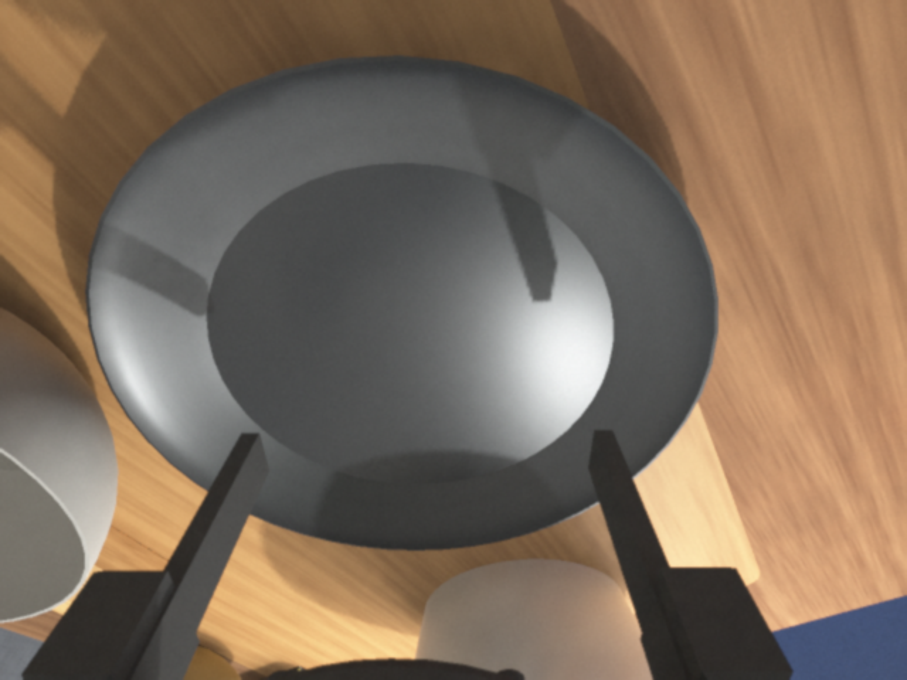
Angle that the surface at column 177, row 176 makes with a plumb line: 58°
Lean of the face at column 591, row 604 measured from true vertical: 9°
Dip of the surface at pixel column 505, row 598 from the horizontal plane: 81°
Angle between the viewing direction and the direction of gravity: 37°
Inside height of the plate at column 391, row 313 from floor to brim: 1.6 cm
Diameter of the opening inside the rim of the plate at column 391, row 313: 19.8 cm
